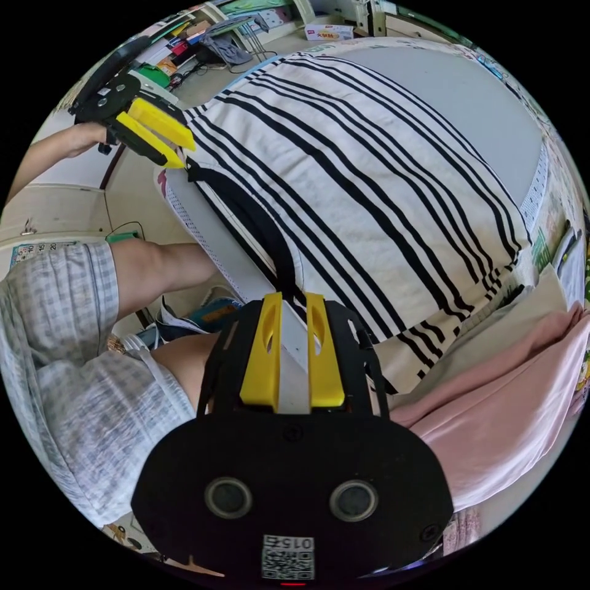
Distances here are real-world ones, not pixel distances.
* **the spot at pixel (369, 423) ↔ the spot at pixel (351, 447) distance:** 0.4in
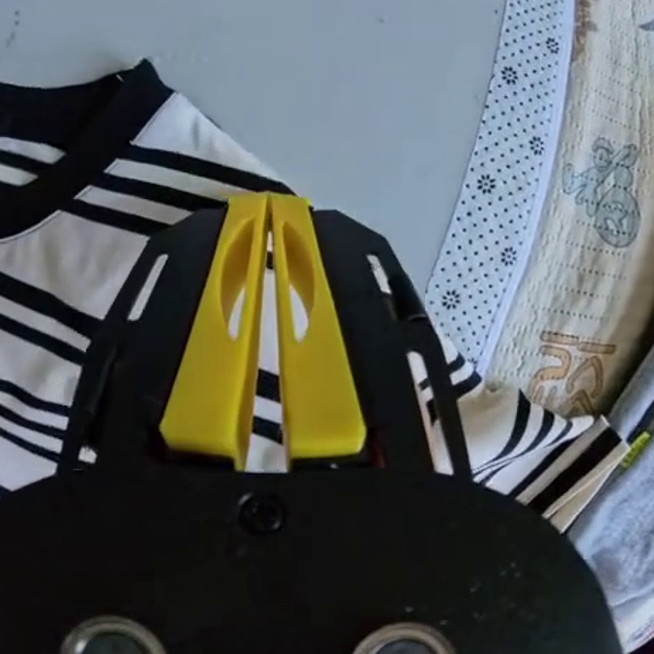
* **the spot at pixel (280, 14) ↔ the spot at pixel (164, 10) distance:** 3.8in
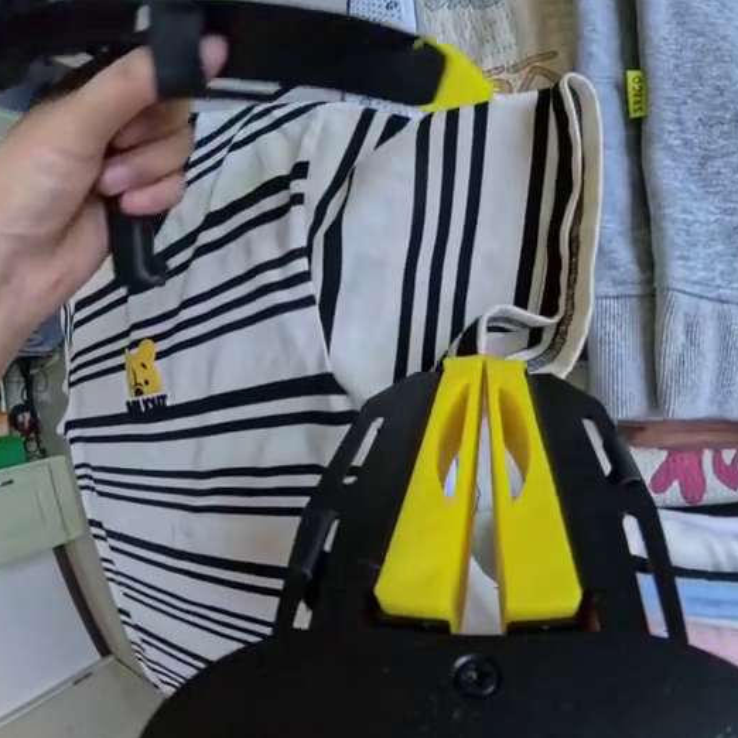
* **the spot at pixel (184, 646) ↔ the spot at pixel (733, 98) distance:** 46.2in
